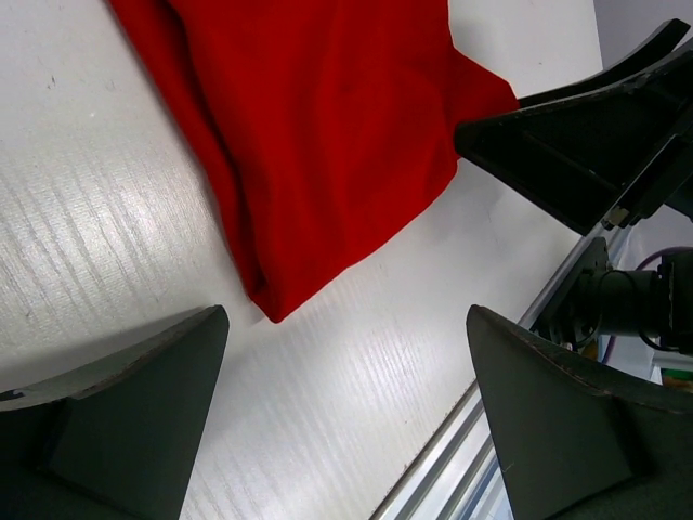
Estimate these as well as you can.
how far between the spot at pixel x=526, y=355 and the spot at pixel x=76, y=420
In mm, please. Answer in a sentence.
The spot at pixel x=526, y=355 and the spot at pixel x=76, y=420 are 92 mm apart.
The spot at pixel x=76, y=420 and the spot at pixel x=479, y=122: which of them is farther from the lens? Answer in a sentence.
Between the spot at pixel x=76, y=420 and the spot at pixel x=479, y=122, the one lying at greater depth is the spot at pixel x=479, y=122.
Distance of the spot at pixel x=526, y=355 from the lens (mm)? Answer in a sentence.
From the lens, the spot at pixel x=526, y=355 is about 99 mm away.
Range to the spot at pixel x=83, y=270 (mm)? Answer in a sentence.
The distance between the lens and the spot at pixel x=83, y=270 is 123 mm.
